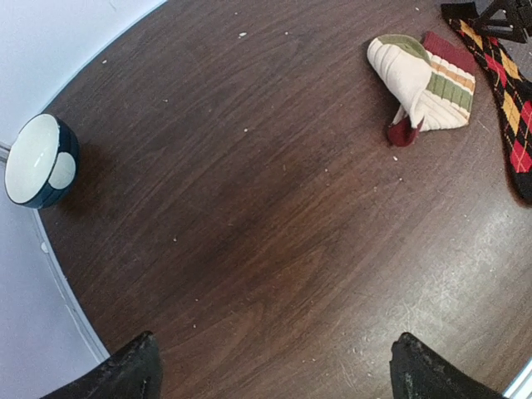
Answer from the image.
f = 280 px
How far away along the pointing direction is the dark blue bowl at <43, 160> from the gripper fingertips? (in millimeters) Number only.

169

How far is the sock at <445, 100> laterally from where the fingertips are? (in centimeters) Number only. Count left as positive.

-19.0

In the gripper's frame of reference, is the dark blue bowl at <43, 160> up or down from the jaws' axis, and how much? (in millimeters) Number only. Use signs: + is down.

-38

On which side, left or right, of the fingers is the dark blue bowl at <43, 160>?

left

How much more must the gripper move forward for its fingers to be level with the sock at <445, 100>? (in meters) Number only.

0.223

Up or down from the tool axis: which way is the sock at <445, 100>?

up

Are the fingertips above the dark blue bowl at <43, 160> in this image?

no

